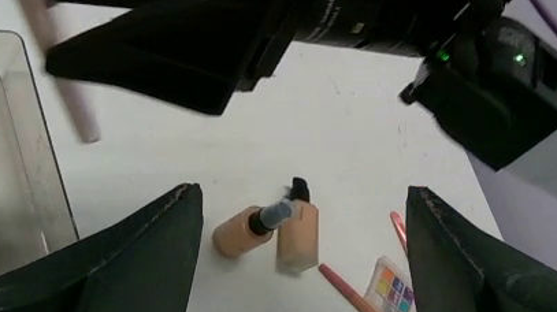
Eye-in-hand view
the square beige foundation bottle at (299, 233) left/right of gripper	left
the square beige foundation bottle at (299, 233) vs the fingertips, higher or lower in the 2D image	lower
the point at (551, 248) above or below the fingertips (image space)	below
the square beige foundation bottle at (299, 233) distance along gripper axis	0.19 m
